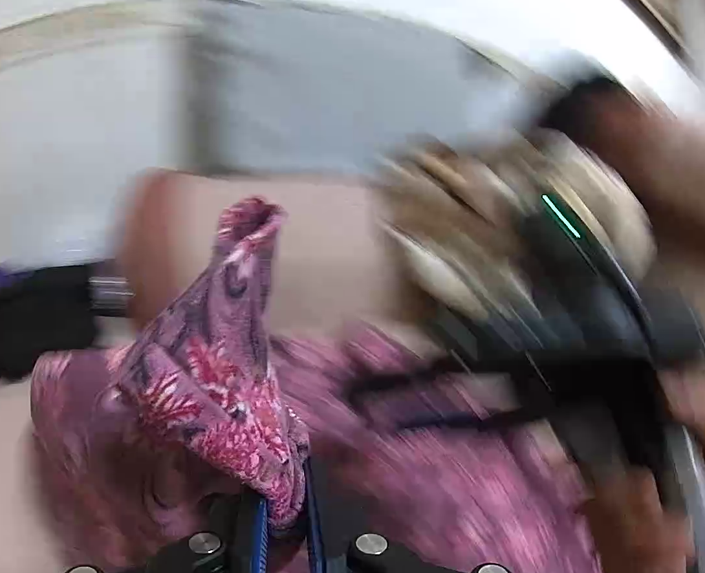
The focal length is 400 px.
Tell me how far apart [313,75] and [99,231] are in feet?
1.790

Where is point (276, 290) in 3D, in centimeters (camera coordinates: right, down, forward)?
(-11.2, 0.6, 58.7)

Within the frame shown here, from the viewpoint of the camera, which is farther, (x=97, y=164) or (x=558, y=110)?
(x=558, y=110)

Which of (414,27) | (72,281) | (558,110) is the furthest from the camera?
(558,110)

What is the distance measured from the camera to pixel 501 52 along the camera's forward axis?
0.878 m

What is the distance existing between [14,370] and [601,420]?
1.953 feet

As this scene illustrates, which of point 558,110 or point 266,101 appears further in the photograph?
point 558,110

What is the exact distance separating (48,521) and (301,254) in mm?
480

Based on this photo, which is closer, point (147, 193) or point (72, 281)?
point (72, 281)

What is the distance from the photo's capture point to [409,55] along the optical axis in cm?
74.0

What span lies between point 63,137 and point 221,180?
0.394 meters

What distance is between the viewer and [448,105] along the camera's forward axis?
76.9 cm

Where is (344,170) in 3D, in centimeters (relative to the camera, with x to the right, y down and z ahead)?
(-1.0, -21.5, 72.0)

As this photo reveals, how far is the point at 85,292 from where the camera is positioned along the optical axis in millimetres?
487

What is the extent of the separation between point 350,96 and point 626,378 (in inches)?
27.55

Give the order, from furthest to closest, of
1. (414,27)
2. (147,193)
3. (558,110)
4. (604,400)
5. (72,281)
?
(558,110) > (414,27) > (147,193) > (72,281) > (604,400)

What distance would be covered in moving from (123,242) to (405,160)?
0.470 metres

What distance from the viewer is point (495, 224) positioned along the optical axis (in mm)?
570

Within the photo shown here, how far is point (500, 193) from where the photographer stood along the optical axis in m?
0.541

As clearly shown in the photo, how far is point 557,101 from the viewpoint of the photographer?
37.81 inches

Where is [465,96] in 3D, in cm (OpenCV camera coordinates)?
(26.5, -43.2, 80.7)

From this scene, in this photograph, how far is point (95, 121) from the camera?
649 mm

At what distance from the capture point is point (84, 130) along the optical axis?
648 millimetres
